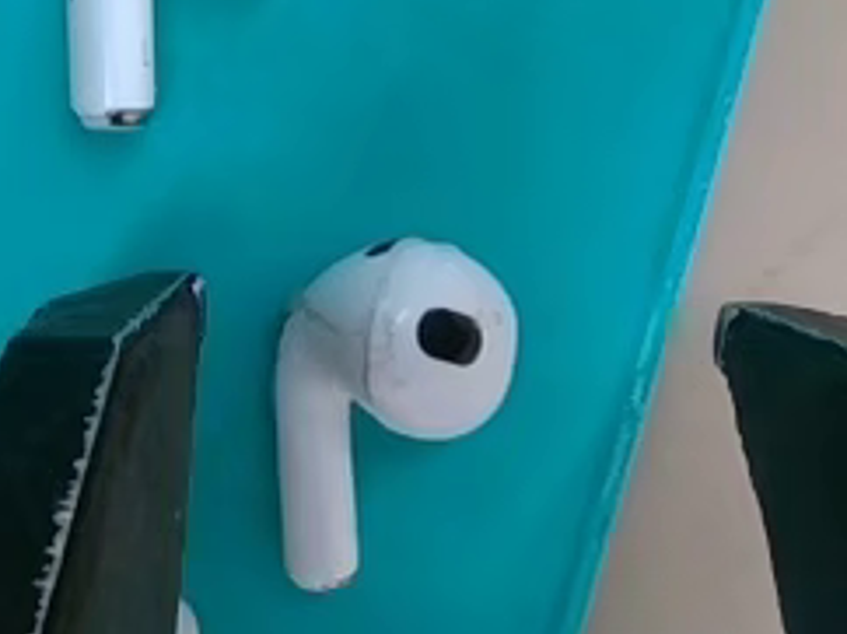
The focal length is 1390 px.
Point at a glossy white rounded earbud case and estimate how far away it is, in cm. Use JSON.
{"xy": [404, 331], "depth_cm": 10.6}
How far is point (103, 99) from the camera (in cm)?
10.3
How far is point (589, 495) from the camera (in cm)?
12.3
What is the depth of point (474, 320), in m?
0.107
